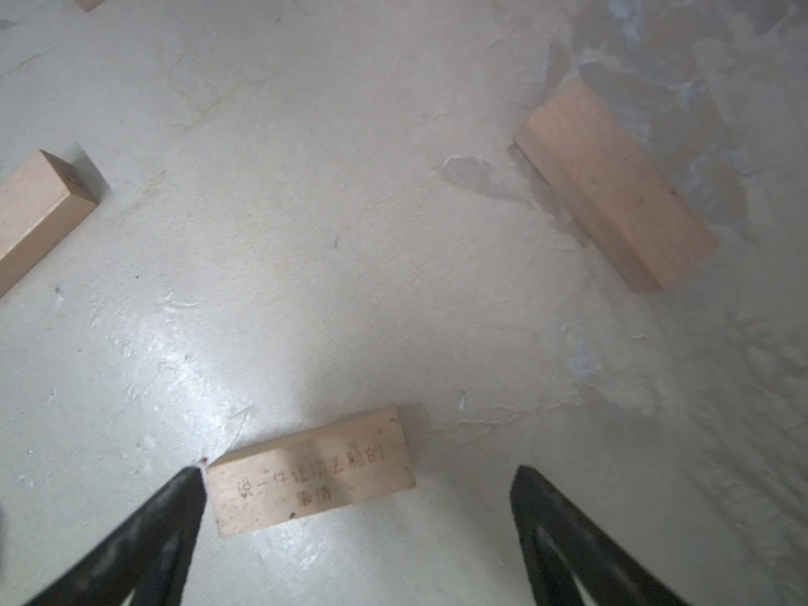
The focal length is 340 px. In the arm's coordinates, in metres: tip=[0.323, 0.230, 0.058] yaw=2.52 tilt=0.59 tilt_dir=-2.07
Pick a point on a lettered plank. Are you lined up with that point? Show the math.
Lettered plank: at (312, 472)
Going straight down, the gripper lands at: (360, 456)
Error right in the image ≈ -0.018 m
Error up in the image ≈ -0.006 m
Image right, in the arm's axes = (cos(yaw), sin(yaw)) = (cos(2.52), sin(2.52)) = (-0.813, 0.582)
Image up, in the arm's axes = (-sin(yaw), cos(yaw)) = (-0.582, -0.813)
Move = error right * image right + error up * image up = -0.018 * (-0.813, 0.582) + (-0.006) * (-0.582, -0.813) = (0.018, -0.006) m
Goal = tip + move = (0.323, 0.230) + (0.018, -0.006) = (0.341, 0.224) m
Length of the move = sqrt(0.018^2 + (-0.006)^2) = 0.019 m
Lined up (within 0.02 m)? 0.019 < 0.02, so yes
